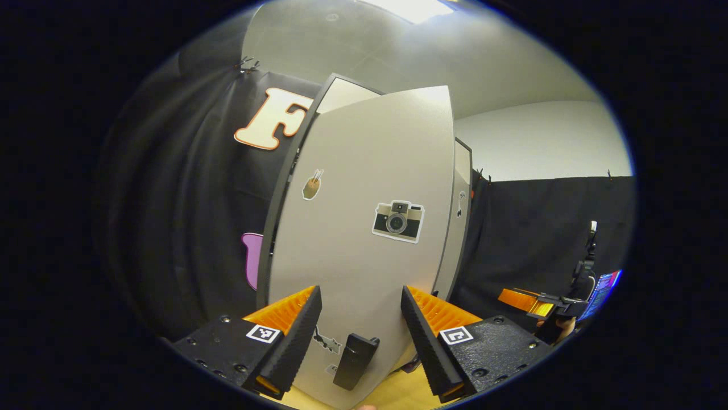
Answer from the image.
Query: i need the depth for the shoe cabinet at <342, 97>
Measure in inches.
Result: 13.0 in
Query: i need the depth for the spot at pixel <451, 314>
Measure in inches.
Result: 3.4 in
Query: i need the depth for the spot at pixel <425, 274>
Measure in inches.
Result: 5.5 in
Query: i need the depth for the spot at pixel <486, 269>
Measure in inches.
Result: 31.2 in
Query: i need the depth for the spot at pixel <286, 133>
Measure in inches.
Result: 22.1 in
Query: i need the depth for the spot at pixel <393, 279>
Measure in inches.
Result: 6.1 in
